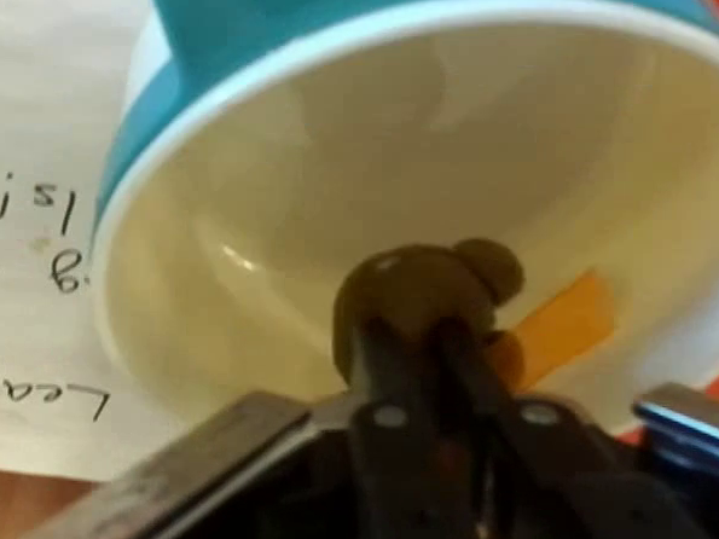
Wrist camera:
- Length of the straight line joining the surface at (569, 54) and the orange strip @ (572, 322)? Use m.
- 0.053 m
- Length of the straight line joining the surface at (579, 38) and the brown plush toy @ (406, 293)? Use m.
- 0.058 m
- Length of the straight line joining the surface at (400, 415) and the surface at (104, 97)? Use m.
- 0.107 m
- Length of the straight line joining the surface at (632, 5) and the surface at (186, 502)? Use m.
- 0.095 m
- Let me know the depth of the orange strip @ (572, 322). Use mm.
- 186 mm
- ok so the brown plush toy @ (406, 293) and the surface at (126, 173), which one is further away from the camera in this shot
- the brown plush toy @ (406, 293)
